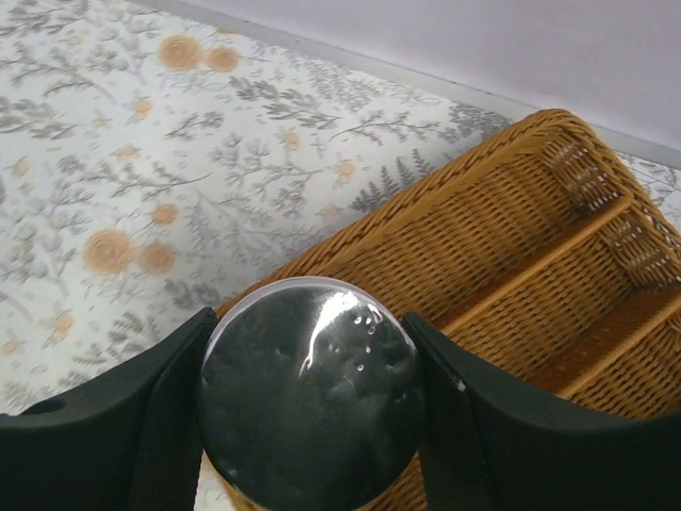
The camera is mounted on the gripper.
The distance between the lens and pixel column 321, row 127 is 433 mm.
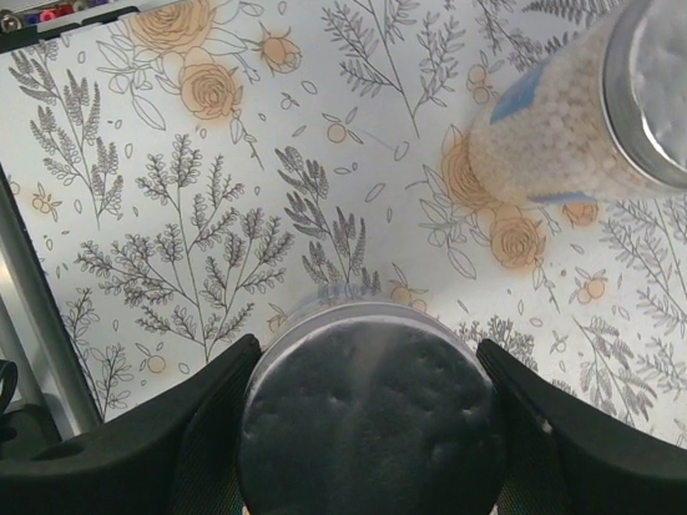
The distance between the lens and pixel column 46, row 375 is 277 mm.
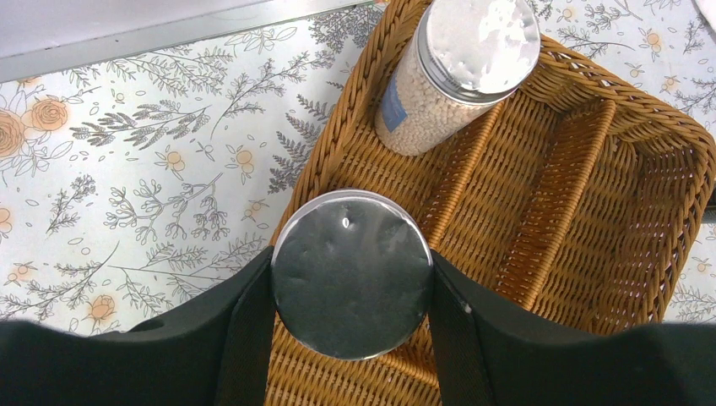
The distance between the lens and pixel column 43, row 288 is 287 mm.
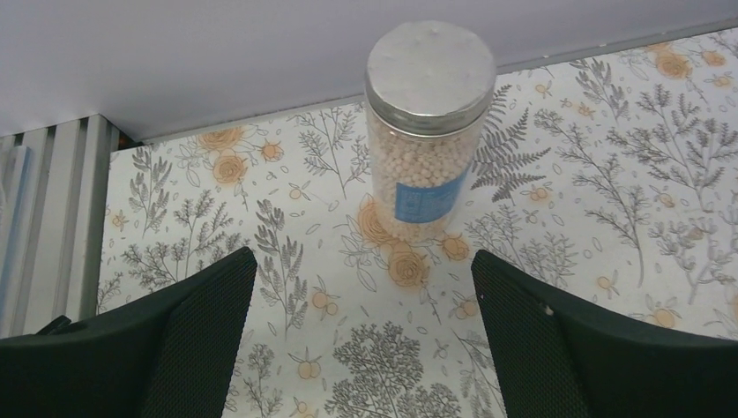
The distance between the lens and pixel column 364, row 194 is 307 mm.
